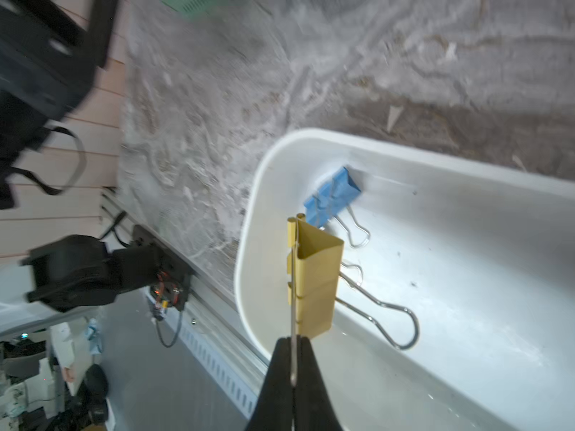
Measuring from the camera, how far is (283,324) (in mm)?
216

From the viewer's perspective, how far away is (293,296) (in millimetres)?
103

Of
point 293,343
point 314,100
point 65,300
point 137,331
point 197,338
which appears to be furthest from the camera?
point 137,331

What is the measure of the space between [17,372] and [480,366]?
1508mm

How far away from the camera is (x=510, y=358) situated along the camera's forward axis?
149 millimetres

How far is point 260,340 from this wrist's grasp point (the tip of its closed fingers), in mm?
115

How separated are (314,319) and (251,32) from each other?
0.967 feet

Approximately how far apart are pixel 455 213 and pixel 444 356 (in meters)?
0.10

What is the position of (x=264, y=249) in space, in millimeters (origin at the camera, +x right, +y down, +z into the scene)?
(-21, 28, 217)

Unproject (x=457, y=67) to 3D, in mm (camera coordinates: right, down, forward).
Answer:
(116, -94, 159)

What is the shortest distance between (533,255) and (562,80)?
0.09 m

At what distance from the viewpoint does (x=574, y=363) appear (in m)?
0.13

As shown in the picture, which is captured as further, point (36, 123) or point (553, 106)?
point (36, 123)

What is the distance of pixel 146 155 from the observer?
455 mm

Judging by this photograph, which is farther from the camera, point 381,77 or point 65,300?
point 65,300

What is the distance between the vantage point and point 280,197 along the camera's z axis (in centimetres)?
20.8

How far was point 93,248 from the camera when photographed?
333 mm

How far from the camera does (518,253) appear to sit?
0.14 meters

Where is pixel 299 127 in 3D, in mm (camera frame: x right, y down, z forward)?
(12, -83, 242)

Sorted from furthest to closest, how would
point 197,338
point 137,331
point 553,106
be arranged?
point 137,331
point 197,338
point 553,106

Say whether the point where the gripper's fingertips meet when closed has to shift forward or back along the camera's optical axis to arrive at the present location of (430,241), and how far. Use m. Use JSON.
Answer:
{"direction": "forward", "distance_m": 0.078}

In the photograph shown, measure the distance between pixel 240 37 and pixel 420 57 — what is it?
0.696 ft

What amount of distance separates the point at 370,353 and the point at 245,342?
163 mm

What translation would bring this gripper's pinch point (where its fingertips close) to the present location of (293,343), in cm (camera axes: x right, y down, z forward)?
(-0.2, -0.7, -0.8)

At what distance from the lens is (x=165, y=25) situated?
39.3cm

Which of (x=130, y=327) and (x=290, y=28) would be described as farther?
(x=130, y=327)

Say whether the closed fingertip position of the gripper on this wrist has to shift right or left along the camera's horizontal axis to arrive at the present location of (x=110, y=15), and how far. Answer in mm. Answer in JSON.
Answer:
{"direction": "left", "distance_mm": 107}
